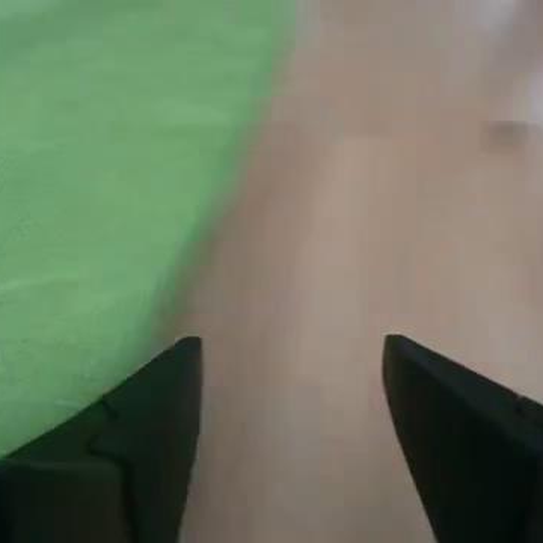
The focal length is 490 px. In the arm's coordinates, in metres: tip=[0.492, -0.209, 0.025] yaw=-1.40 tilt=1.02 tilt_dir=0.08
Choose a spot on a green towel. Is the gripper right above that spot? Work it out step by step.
Green towel: pixel (3, 134)
Where the gripper would land: (275, 406)
Offset right in the picture ≈ -0.096 m
Offset up in the picture ≈ 0.094 m
Picture right, in the arm's axes = (cos(yaw), sin(yaw)) = (cos(-1.40), sin(-1.40)) = (0.170, -0.985)
Picture up, in the arm's axes = (-sin(yaw), cos(yaw)) = (0.985, 0.170)
Move = offset right × picture right + offset up × picture up = -0.096 × (0.170, -0.985) + 0.094 × (0.985, 0.170) = (0.076, 0.111) m
Goal = tip + move = (0.492, -0.209) + (0.076, 0.111) = (0.568, -0.098) m
Distance to move = √(0.076² + 0.111²) = 0.135 m
Lined up (within 0.02 m)? 0.135 ≥ 0.02, so no
